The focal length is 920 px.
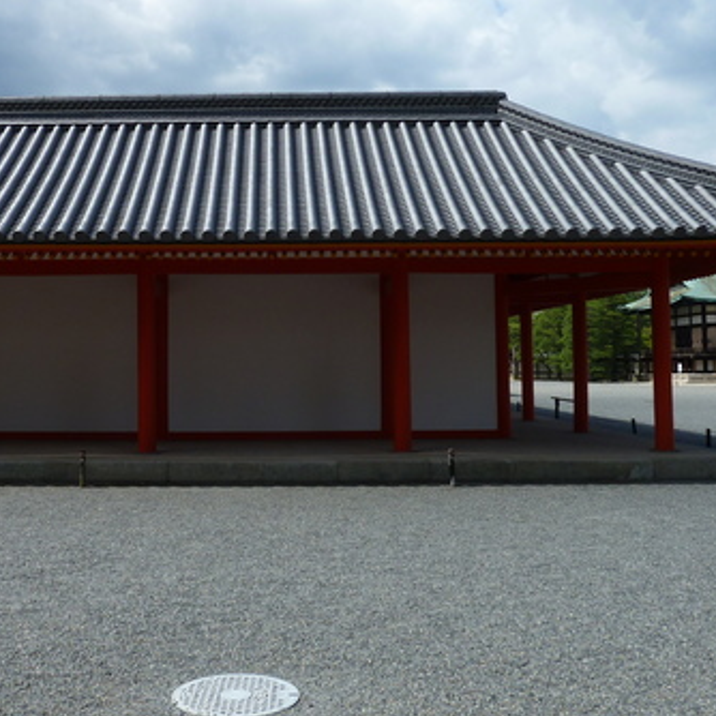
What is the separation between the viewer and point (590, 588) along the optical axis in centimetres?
660

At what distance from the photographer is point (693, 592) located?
6.55 meters

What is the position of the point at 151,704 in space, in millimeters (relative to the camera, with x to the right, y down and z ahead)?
(-951, 1588, 4233)

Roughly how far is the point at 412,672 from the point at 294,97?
11689mm

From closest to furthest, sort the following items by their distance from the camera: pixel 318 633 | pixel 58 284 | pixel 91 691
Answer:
pixel 91 691
pixel 318 633
pixel 58 284

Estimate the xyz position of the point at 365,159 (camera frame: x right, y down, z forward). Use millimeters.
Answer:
(105, -2915, 13535)

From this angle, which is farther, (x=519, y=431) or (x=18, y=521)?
(x=519, y=431)

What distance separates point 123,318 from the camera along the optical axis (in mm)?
13570

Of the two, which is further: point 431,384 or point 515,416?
point 515,416

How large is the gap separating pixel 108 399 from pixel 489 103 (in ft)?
25.6

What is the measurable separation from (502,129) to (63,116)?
7.15 m

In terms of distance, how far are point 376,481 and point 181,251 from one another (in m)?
3.58

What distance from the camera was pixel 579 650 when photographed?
17.2 feet

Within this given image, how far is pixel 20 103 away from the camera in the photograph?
48.0ft

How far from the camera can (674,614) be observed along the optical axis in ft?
19.8

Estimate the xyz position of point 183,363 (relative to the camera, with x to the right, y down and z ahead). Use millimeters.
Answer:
(-2628, 81, 13724)

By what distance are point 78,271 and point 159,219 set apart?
1.25 meters

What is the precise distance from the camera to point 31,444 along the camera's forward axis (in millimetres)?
12528

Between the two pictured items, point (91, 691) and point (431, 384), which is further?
point (431, 384)

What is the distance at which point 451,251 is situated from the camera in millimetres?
11321

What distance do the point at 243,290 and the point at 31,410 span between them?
145 inches

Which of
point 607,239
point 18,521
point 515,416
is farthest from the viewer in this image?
point 515,416

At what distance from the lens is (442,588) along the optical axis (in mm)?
6504
